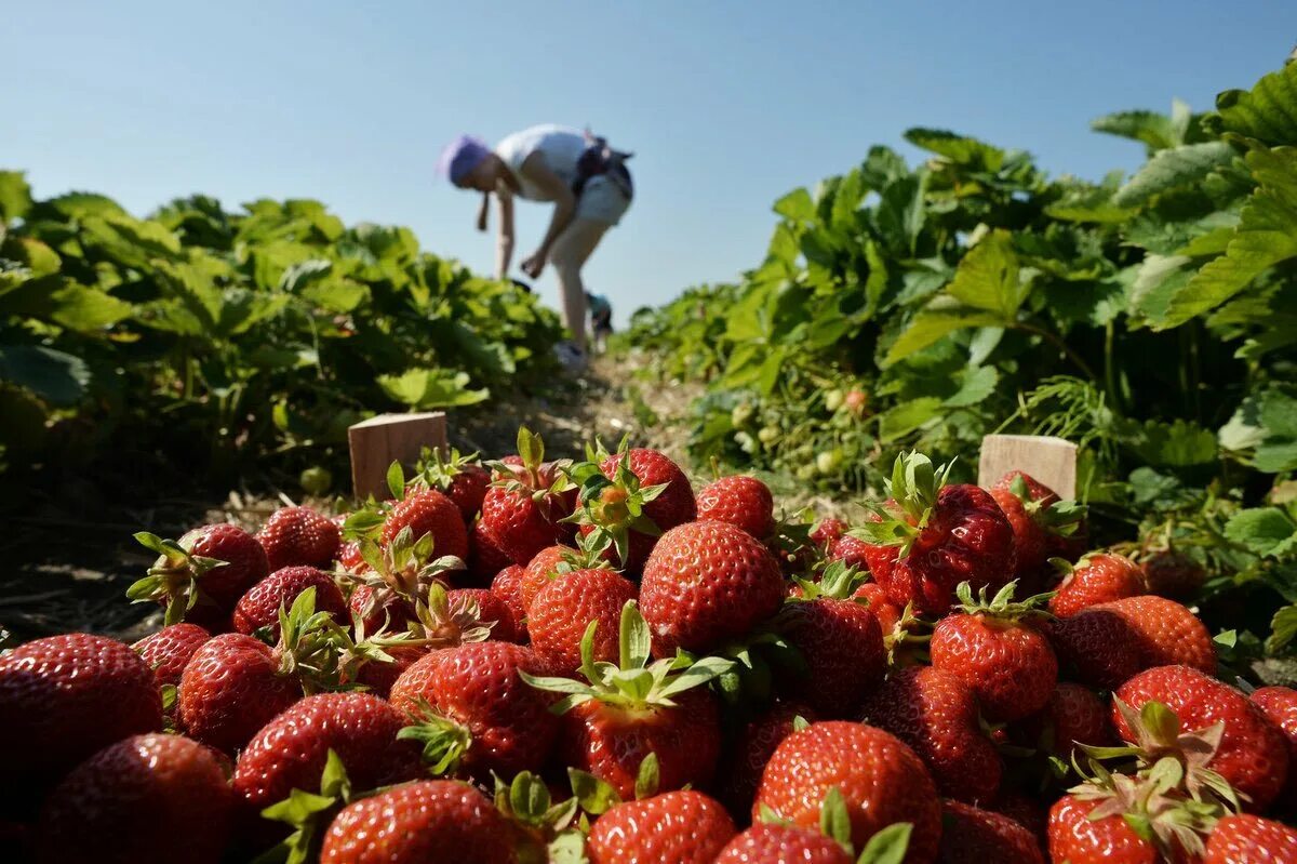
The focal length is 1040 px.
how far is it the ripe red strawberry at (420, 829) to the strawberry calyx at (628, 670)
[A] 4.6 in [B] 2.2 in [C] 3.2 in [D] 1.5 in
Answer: B
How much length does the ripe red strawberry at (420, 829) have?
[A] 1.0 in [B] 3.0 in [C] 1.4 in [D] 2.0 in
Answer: C
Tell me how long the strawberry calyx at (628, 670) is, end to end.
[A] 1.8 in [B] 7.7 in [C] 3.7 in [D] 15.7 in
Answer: A
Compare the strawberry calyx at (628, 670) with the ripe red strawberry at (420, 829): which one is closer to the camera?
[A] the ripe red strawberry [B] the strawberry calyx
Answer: A
